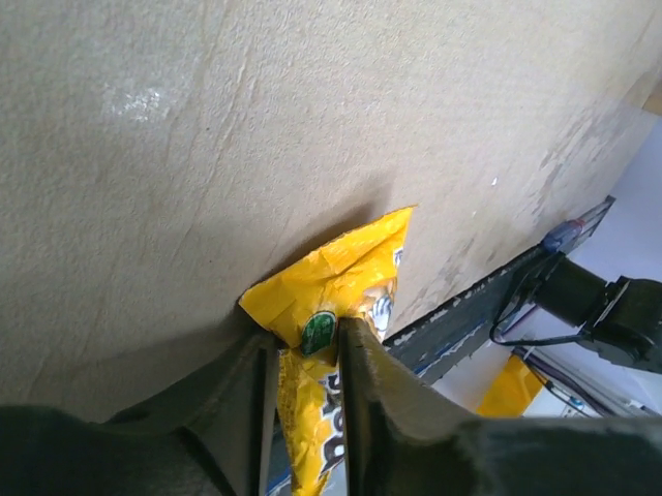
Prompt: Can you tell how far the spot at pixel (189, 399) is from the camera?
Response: It's roughly 0.079 m from the lens.

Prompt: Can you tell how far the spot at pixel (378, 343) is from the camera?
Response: It's roughly 0.113 m from the lens.

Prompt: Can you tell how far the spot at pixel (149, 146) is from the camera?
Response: It's roughly 0.084 m from the lens.

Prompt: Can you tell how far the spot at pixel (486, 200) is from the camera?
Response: It's roughly 0.251 m from the lens.

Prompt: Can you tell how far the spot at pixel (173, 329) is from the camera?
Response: It's roughly 0.117 m from the lens.

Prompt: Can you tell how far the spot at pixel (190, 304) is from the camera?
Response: It's roughly 0.117 m from the lens.

